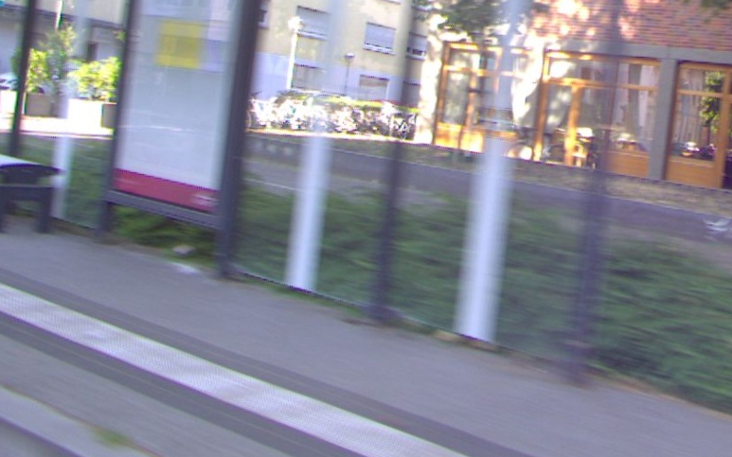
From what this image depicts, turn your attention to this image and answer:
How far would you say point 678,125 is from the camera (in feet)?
73.5

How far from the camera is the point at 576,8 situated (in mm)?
23843

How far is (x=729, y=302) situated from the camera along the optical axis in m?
5.22

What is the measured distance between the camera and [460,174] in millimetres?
14796

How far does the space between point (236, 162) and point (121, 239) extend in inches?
64.7

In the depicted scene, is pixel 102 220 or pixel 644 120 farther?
pixel 644 120

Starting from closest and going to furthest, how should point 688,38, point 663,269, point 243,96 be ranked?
point 663,269, point 243,96, point 688,38

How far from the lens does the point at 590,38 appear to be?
931 inches

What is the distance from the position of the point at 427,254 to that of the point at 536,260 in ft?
2.31

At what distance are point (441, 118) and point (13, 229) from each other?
20.6 metres

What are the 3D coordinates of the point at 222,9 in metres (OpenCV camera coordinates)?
(-0.90, -1.36, 6.24)

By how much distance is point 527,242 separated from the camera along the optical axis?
19.7ft

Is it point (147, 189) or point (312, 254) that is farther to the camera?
point (147, 189)

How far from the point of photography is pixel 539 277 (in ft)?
17.2

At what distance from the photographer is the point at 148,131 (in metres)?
6.87

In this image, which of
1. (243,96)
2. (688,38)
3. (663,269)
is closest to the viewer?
(663,269)

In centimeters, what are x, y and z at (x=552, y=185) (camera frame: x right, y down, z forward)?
(290, -62, 1444)

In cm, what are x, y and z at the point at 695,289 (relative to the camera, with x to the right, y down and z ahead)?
(193, 36, 531)

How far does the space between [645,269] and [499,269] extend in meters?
0.89

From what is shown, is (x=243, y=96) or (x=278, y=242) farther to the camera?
(x=278, y=242)

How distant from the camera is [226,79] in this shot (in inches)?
250

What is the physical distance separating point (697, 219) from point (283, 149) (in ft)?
26.6

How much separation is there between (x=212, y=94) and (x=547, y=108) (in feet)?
64.7
